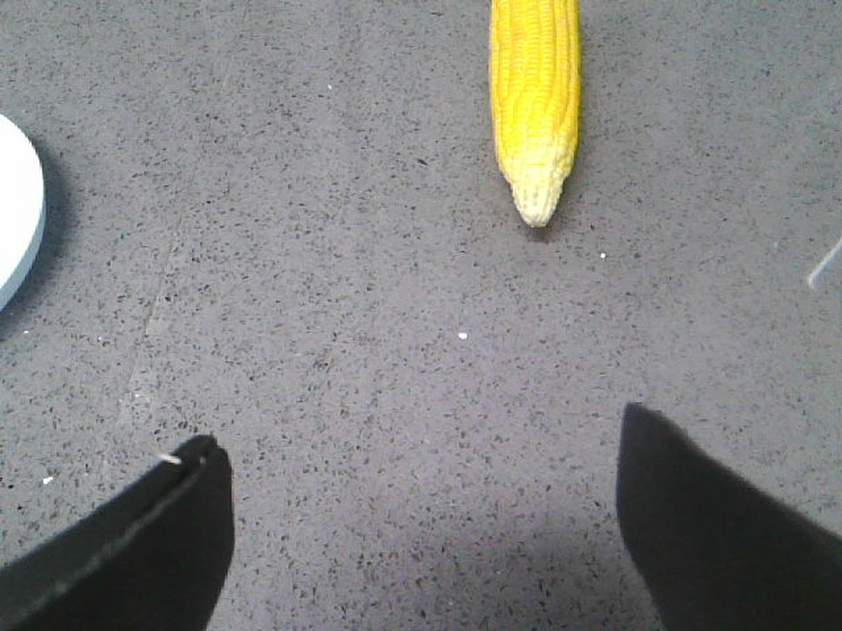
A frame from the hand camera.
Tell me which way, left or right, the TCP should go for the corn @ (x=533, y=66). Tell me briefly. My answer: right.
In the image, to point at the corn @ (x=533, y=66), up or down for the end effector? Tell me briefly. Go up.
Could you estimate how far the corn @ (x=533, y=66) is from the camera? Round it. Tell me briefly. I'd estimate 34 centimetres.
